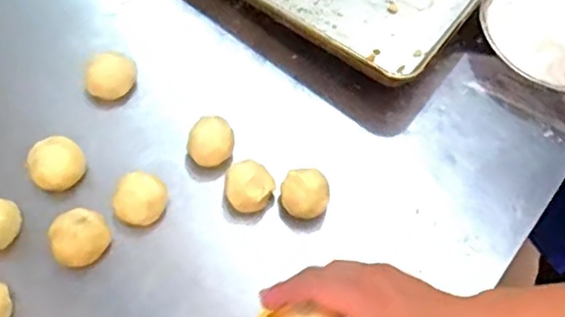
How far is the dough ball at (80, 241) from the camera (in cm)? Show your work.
Edges: (48, 237), (112, 238)
Real span ≈ 6.7 cm
Span in pixels = sqrt((112 - 48)^2 + (238 - 237)^2) = 64 px
Focal length ≈ 600 px
Distance = focal length * real span / span in pixels = 600 * 6.7 / 64 = 62.8 cm
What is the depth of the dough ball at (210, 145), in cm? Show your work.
Edges: (209, 115), (209, 168)
Real span ≈ 5.9 cm
Span in pixels = 168 - 115 = 53 px
Distance = focal length * real span / span in pixels = 600 * 5.9 / 53 = 66.8 cm
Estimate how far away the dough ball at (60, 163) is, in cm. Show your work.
Edges: (26, 163), (86, 163)
Real span ≈ 6.7 cm
Span in pixels = 86 - 26 = 60 px
Distance = focal length * real span / span in pixels = 600 * 6.7 / 60 = 67.0 cm
